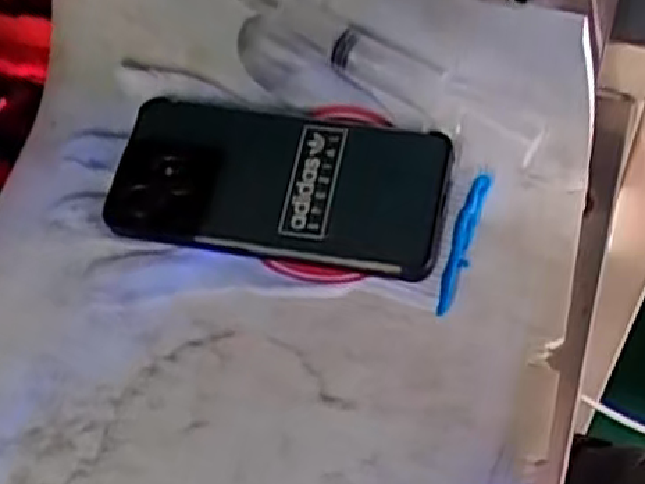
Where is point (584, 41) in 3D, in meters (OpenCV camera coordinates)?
(0.115, -0.088, 0.409)

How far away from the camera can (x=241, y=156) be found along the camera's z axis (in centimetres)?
47.6

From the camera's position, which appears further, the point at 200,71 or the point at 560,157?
the point at 200,71

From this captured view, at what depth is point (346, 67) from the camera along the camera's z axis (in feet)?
1.575

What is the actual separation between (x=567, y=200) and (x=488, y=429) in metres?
0.125

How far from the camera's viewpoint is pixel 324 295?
0.457 metres

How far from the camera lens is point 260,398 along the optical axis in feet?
1.449

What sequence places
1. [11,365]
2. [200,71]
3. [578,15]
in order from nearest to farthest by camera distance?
[578,15] → [11,365] → [200,71]

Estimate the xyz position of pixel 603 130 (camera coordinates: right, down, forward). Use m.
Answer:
(0.161, -0.064, 0.534)

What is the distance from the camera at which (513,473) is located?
0.415 m

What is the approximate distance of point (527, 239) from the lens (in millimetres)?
470

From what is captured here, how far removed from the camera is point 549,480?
16.31 inches

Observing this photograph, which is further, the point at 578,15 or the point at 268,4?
the point at 268,4

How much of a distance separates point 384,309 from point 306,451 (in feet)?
0.246

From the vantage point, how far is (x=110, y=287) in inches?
18.46

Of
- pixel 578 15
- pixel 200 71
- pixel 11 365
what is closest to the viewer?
pixel 578 15

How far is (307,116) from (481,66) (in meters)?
0.094

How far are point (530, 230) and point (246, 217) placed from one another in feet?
0.463

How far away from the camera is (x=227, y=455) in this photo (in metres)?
0.432

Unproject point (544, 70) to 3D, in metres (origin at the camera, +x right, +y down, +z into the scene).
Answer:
(0.104, -0.081, 0.440)

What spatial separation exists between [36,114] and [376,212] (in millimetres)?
206

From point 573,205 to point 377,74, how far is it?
0.118 m

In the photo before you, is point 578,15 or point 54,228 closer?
point 578,15
